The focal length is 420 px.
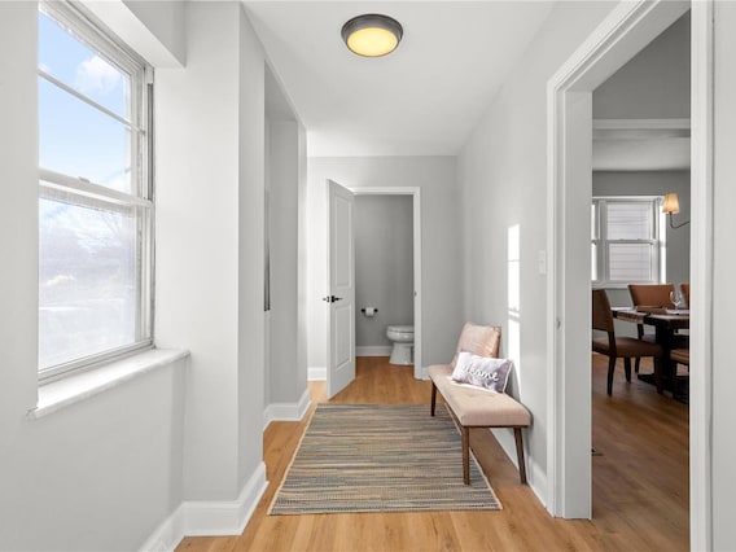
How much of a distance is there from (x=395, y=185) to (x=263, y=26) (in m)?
2.65

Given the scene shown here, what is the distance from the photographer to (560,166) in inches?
78.3

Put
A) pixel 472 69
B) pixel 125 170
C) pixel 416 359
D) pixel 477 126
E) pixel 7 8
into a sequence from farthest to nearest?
pixel 416 359 → pixel 477 126 → pixel 472 69 → pixel 125 170 → pixel 7 8

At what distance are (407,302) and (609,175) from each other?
350cm

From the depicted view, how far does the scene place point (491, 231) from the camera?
324cm

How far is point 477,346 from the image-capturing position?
126 inches

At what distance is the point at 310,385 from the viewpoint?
4.40 meters

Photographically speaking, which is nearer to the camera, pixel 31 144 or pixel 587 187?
pixel 31 144

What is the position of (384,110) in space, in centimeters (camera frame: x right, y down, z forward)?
(13, -133, 337)

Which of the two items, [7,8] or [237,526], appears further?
[237,526]

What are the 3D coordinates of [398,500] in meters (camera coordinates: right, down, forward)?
(0.16, 1.16, 2.16)

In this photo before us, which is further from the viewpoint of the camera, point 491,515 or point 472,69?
point 472,69

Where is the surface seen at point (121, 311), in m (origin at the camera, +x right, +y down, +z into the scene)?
(-1.01, 0.15, 1.71)

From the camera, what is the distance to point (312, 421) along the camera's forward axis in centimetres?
330

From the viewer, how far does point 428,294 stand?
182 inches

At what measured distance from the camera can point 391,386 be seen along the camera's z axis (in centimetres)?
429

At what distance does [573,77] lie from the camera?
1.85 meters

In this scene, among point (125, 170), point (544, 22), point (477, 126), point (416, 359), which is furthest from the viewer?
point (416, 359)

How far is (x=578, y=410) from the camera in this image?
1.98m

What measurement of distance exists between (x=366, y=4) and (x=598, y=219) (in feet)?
17.7

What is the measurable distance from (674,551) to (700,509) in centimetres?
89

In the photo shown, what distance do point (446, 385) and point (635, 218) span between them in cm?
506

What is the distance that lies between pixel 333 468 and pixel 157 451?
1138 mm
